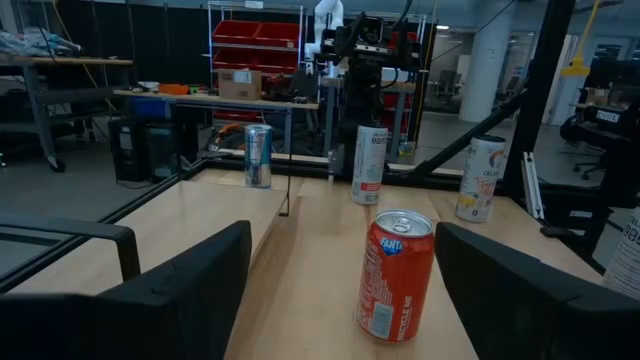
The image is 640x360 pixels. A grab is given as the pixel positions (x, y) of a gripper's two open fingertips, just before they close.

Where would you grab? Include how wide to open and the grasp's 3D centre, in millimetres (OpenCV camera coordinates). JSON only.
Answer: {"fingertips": [[355, 241], [436, 257]], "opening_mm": 78, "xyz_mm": [70, 64, 314]}

